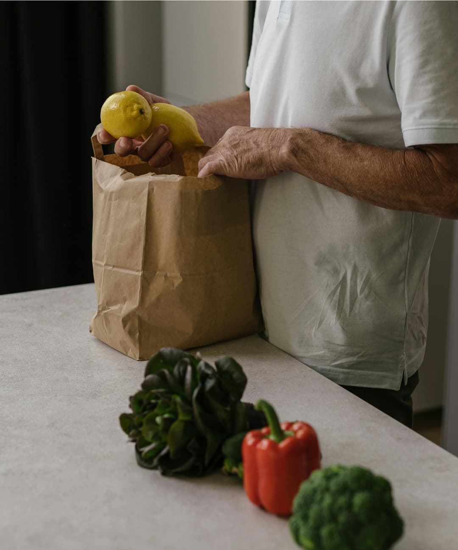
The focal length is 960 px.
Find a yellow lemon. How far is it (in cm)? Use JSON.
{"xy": [175, 126], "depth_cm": 131.0}
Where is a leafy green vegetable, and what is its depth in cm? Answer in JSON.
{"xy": [187, 412], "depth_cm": 99.2}
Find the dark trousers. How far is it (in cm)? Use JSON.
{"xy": [391, 399], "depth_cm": 128.6}
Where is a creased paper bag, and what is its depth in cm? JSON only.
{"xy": [170, 255], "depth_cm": 121.5}
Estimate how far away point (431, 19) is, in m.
1.092
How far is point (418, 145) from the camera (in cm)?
113.0
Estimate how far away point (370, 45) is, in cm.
115.4
